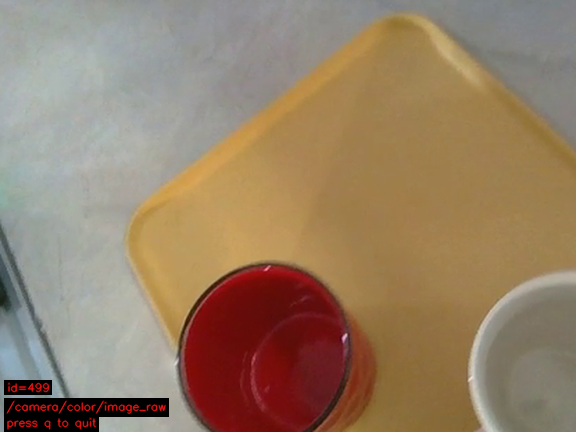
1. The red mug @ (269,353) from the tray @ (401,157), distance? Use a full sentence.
The red mug @ (269,353) and the tray @ (401,157) sit about 15.4 cm from each other.
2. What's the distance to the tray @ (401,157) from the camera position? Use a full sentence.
The scene depth at the tray @ (401,157) is 36.2 cm.
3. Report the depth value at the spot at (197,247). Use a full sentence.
The spot at (197,247) lies at roughly 38.8 cm from the camera.
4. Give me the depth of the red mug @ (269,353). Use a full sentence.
The red mug @ (269,353) appears at a camera distance of 33.4 cm.
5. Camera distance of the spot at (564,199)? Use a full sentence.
The spot at (564,199) sits 31.7 cm from the camera.
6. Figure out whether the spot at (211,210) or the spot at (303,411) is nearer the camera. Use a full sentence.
Of the spot at (303,411) and the spot at (211,210), the one in front from the camera's view is the spot at (303,411).
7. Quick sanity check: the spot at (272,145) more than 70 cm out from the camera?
No.
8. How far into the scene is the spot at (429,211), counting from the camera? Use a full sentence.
From where the picture was taken, the spot at (429,211) is about 34.3 cm away.
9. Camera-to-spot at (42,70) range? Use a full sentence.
The scene depth at the spot at (42,70) is 51.5 cm.
